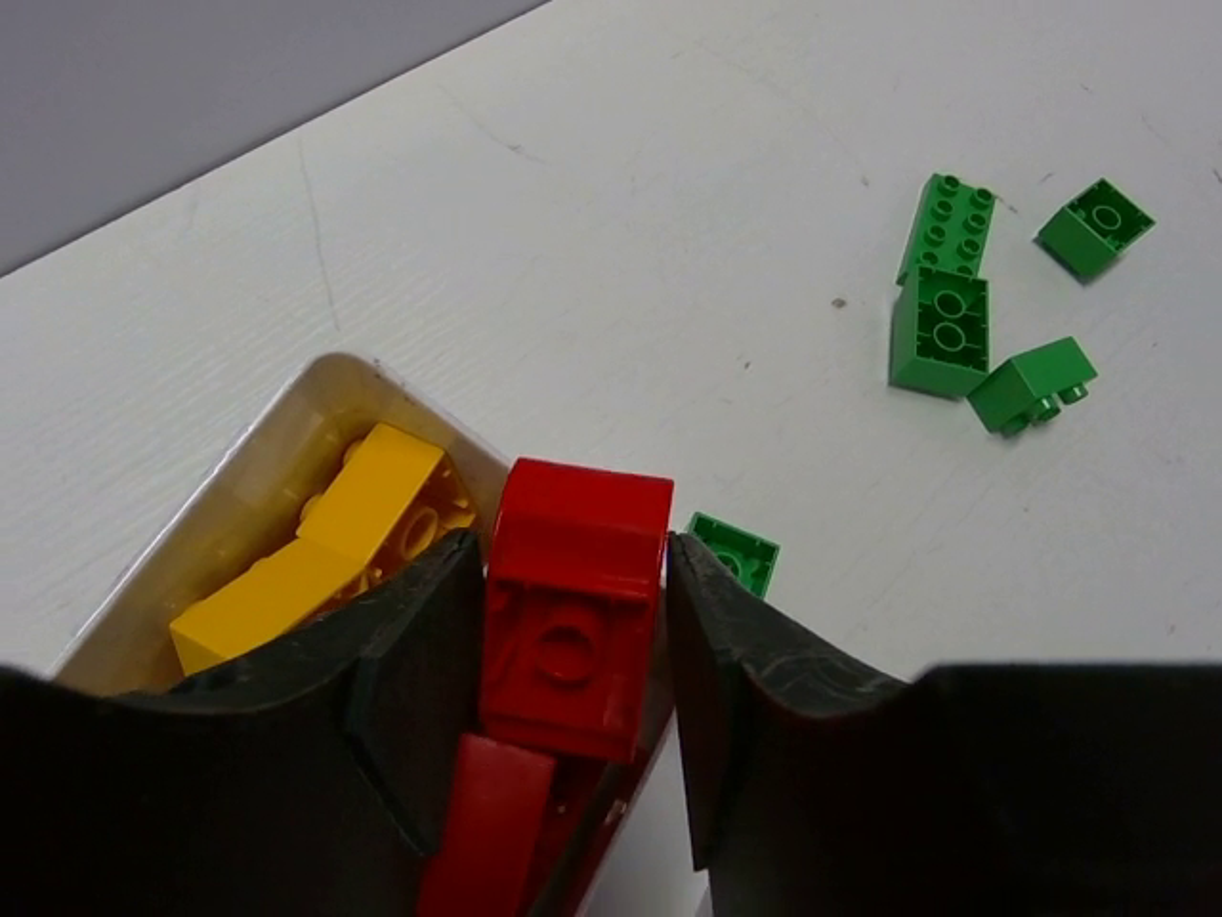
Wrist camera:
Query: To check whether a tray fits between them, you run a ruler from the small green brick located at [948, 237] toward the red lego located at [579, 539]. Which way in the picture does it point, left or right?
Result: left
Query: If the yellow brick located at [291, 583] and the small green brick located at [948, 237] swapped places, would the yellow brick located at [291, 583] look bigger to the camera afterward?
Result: no
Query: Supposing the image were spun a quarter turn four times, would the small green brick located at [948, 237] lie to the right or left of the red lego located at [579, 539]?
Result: right
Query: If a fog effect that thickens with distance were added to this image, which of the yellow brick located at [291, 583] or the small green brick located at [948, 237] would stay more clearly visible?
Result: the yellow brick
